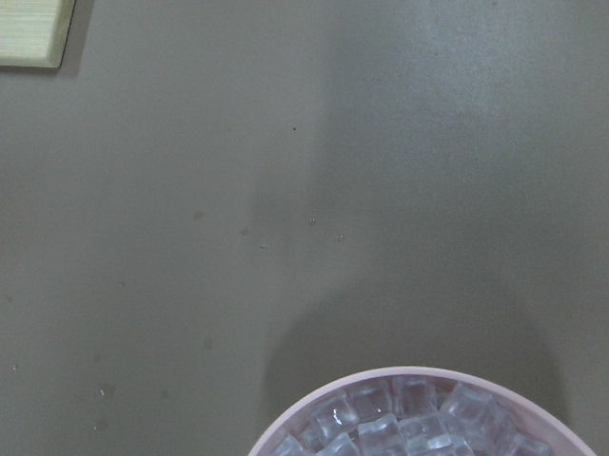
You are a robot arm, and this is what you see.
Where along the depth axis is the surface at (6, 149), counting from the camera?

About 40.2 cm from the camera.

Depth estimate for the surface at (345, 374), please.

I'd say 31.6 cm.

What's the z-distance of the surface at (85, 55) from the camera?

Close to 39.8 cm.

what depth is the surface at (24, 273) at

That's 38.1 cm.

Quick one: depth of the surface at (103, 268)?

Around 36.6 cm.

